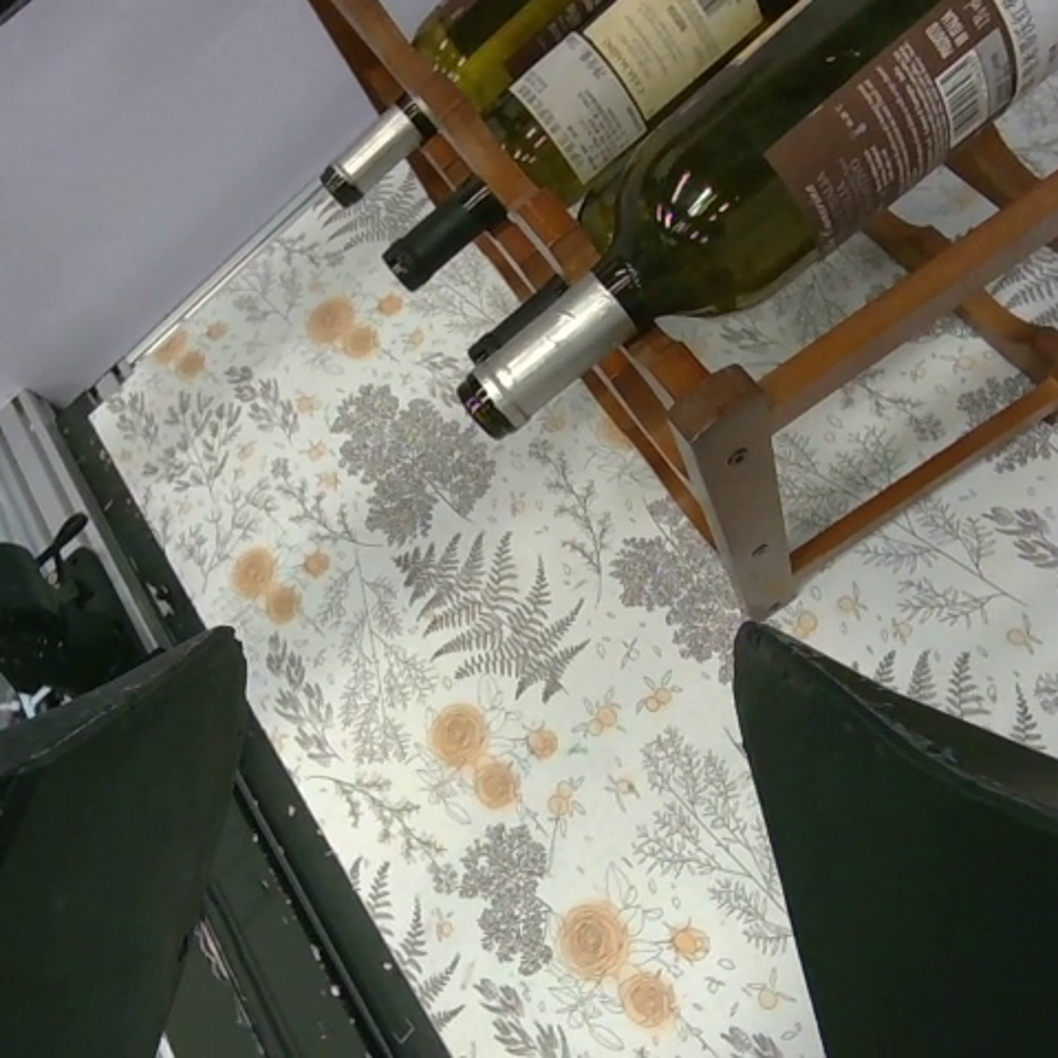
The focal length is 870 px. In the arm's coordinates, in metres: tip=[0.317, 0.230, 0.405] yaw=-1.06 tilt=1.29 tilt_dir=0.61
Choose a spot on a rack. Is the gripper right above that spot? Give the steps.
Rack: pixel (704, 424)
Going straight down, the gripper lands at: (727, 826)
Offset right in the picture ≈ 0.033 m (measured in the arm's xy plane; from this camera angle, the point appears left of the landing spot)
Offset up in the picture ≈ 0.103 m
Picture right, in the arm's axes = (cos(yaw), sin(yaw)) = (cos(-1.06), sin(-1.06)) = (0.489, -0.872)
Picture up, in the arm's axes = (-sin(yaw), cos(yaw)) = (0.872, 0.489)
Move = offset right × picture right + offset up × picture up = 0.033 × (0.489, -0.872) + 0.103 × (0.872, 0.489) = (0.106, 0.022) m
New position = tip + move = (0.317, 0.230) + (0.106, 0.022) = (0.423, 0.252) m
Distance to move = √(0.106² + 0.022²) = 0.108 m
Lined up (within 0.02 m)? 0.108 ≥ 0.02, so no
